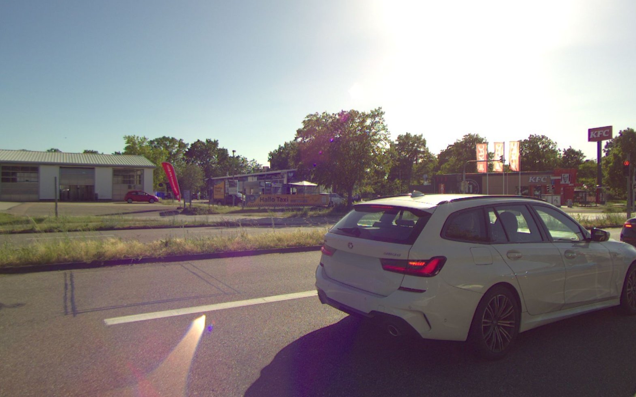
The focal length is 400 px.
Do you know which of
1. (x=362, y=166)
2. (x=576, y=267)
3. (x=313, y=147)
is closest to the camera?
(x=576, y=267)

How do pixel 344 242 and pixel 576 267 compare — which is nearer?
pixel 344 242

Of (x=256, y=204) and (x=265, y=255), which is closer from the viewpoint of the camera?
(x=265, y=255)

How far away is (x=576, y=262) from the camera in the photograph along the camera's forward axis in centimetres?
452

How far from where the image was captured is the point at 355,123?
31.2m

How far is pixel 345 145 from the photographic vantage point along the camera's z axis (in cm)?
3339

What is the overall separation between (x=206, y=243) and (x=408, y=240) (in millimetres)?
6463

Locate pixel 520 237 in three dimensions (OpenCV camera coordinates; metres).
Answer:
(2.15, 0.40, 4.41)

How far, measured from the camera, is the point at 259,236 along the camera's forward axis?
10.0m

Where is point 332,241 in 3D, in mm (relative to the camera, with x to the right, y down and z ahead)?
(146, 421, 4089)

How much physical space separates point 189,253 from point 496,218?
20.8 feet

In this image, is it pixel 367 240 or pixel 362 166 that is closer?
pixel 367 240

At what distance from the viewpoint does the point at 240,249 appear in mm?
9074

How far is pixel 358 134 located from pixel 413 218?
28219mm

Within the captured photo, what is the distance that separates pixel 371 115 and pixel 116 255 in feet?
94.4

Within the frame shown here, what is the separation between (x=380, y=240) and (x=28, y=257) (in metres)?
6.81

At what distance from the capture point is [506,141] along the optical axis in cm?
5717

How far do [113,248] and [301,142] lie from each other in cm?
2396

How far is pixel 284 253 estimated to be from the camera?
9.05 metres

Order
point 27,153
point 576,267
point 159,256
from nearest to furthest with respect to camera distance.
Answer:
1. point 576,267
2. point 159,256
3. point 27,153

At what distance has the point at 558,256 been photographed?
431 centimetres

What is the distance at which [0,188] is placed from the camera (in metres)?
44.7

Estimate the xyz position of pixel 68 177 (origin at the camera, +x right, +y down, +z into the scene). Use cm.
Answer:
(-3139, -252, 4850)
